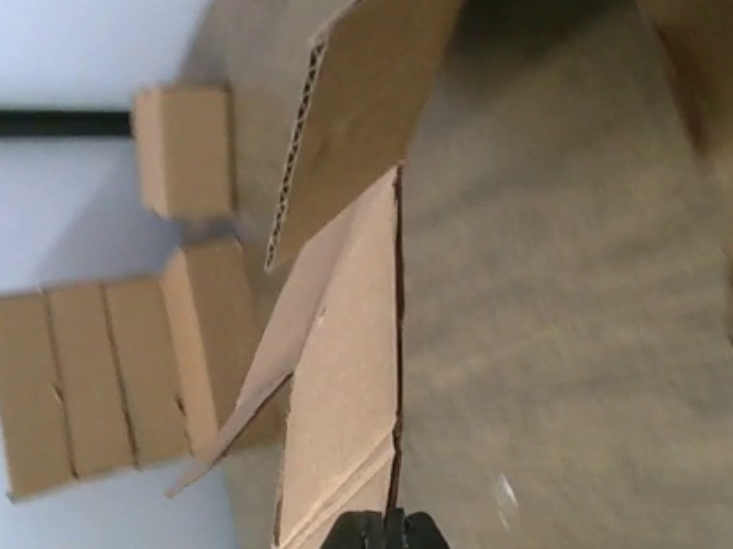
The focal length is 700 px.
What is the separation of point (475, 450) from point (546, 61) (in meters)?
0.189

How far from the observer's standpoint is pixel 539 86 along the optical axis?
0.939ft

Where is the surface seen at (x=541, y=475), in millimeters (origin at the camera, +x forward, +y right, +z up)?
(308, 78, -90)

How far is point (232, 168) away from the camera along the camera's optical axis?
0.623 m

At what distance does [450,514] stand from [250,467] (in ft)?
1.140

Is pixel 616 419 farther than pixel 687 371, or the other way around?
pixel 616 419

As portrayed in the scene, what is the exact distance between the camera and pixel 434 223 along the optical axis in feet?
1.188

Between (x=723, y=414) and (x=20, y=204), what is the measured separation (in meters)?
0.788

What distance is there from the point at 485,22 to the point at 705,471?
0.674 ft

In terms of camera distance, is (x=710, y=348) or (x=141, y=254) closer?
(x=710, y=348)

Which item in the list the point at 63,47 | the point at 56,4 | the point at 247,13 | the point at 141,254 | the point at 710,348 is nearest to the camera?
the point at 710,348

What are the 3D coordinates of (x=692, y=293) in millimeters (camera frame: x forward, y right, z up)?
(232, 110, -6)

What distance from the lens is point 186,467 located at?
2.644 ft

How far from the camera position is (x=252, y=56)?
559mm

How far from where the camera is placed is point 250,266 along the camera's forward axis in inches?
24.00

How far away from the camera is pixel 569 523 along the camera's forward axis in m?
0.295

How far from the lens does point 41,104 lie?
2.671 feet

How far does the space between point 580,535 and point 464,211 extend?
0.156 meters

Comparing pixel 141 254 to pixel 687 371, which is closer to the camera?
pixel 687 371

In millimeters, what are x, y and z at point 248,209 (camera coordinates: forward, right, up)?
(600, -101, 55)

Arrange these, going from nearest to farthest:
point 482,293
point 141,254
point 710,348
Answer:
1. point 710,348
2. point 482,293
3. point 141,254

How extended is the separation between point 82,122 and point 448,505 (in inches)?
26.79

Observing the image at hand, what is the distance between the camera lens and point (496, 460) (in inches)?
13.22
